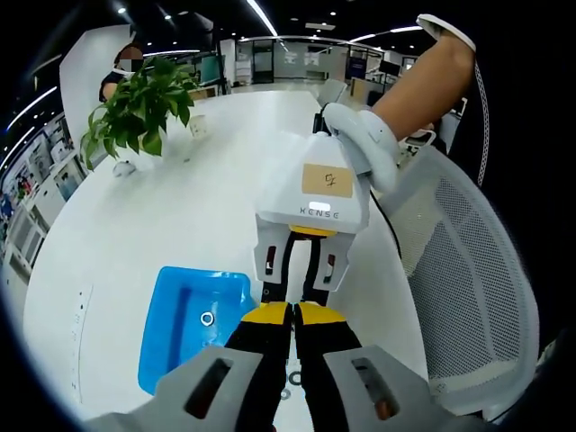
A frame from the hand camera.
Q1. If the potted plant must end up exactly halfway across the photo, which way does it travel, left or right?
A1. right

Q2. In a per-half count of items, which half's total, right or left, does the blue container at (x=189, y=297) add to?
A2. left

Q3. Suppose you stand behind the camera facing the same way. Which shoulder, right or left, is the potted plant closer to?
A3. left

